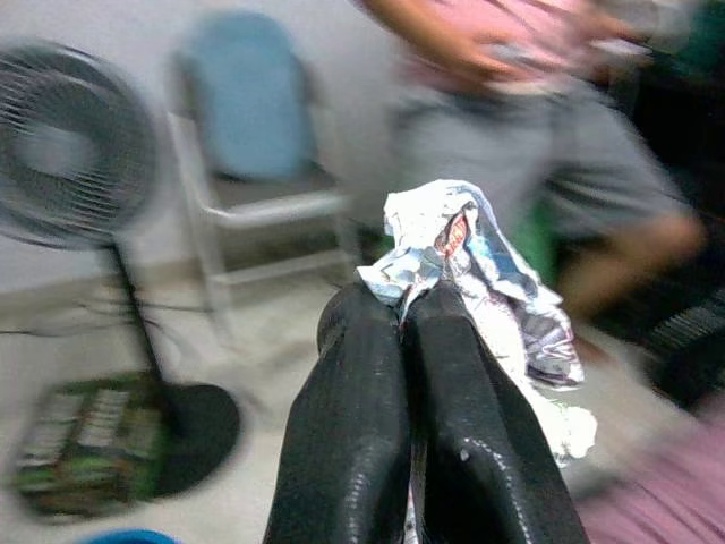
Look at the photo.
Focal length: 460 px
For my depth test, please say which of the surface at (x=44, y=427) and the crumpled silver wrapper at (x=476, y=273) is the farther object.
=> The surface at (x=44, y=427).
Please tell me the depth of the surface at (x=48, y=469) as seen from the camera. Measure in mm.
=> 824 mm.
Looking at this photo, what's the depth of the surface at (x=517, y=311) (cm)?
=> 12.6 cm.
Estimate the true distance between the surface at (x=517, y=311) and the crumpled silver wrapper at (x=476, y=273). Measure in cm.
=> 2.0 cm.
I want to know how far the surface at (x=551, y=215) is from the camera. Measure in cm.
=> 93.2 cm.
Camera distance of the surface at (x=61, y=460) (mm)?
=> 831 mm.
